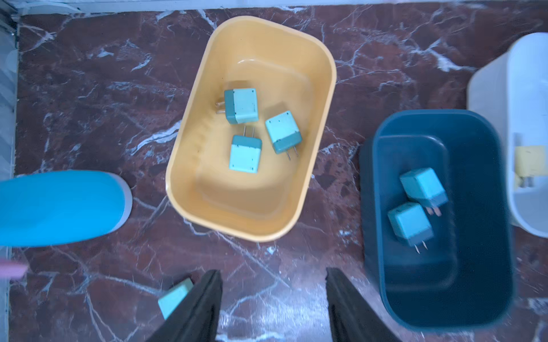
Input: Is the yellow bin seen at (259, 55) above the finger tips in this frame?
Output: yes
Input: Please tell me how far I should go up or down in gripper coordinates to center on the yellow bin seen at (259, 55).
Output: up 4.0 in
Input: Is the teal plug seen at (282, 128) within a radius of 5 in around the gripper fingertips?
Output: no
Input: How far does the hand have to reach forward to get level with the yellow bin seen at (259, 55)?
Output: 10.5 in
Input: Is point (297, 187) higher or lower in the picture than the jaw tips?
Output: higher
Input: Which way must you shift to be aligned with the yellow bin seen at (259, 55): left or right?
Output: left
